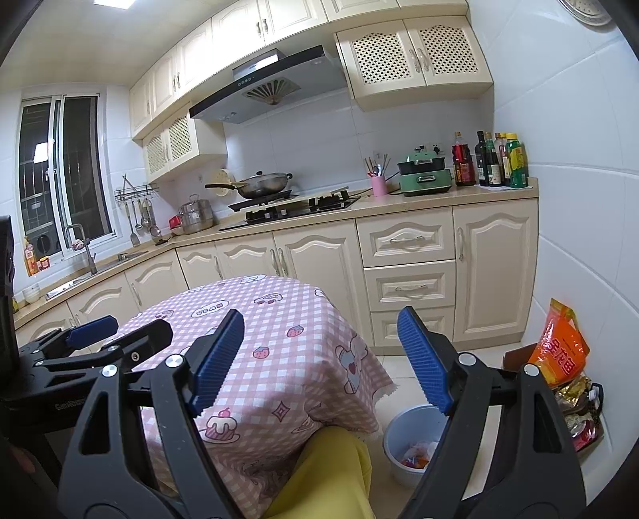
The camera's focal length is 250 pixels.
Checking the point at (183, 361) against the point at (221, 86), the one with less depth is the point at (183, 361).
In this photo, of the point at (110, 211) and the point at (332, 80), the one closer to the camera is the point at (332, 80).
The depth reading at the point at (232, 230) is 124 cm.
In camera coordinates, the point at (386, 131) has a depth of 135 cm.
